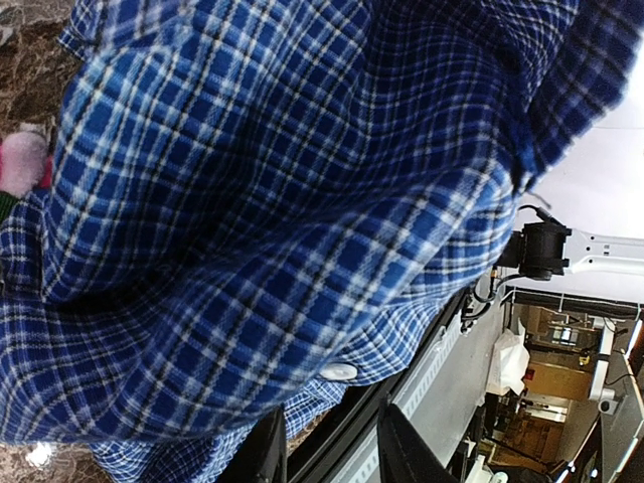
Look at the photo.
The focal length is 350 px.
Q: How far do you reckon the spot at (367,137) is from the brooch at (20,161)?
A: 8.6 cm.
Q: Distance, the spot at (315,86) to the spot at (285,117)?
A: 1.0 cm.
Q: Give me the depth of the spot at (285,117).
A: 7.6 cm.
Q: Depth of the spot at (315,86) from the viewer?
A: 7.4 cm.
